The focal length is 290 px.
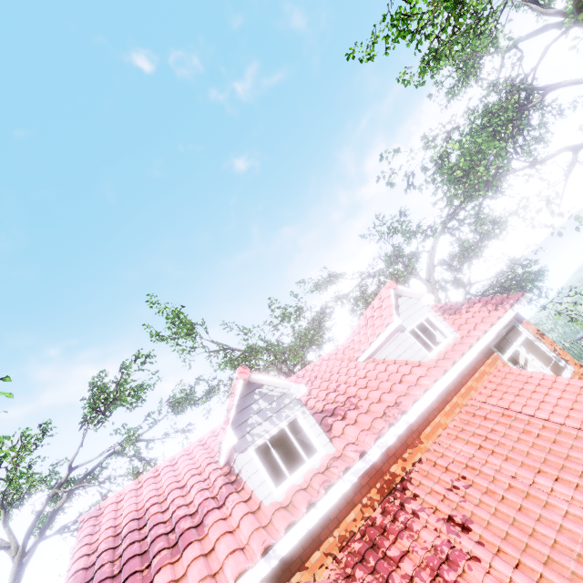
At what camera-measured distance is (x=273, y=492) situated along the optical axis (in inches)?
240

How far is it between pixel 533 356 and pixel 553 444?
248 inches

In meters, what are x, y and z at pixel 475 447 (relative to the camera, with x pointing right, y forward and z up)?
(4.46, 7.05, -3.78)

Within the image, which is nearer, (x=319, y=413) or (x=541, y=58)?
(x=319, y=413)

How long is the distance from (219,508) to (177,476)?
2.83 metres

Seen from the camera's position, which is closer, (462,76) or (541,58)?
(541,58)

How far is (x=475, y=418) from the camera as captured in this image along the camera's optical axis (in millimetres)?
7777

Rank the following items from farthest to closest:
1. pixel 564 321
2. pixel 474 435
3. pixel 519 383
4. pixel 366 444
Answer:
1. pixel 564 321
2. pixel 519 383
3. pixel 474 435
4. pixel 366 444

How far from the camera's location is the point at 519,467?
6188 millimetres

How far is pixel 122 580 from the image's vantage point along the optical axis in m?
5.62

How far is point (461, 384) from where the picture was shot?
874cm

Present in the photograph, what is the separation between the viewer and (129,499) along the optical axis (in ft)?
27.7

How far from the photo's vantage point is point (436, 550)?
530 centimetres

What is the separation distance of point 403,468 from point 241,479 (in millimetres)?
3894

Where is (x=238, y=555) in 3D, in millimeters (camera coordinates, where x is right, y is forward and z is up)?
(-933, 5105, -4619)

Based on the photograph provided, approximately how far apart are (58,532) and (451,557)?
18559 mm

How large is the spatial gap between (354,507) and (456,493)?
2.18 m

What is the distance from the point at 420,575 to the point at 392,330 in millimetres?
5807

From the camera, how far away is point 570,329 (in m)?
26.8

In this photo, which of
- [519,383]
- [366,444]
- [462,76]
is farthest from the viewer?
[462,76]

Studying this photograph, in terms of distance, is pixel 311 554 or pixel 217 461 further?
pixel 217 461

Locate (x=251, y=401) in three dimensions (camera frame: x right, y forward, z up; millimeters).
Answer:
(-965, 7098, -2673)

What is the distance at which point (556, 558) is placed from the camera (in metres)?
4.64
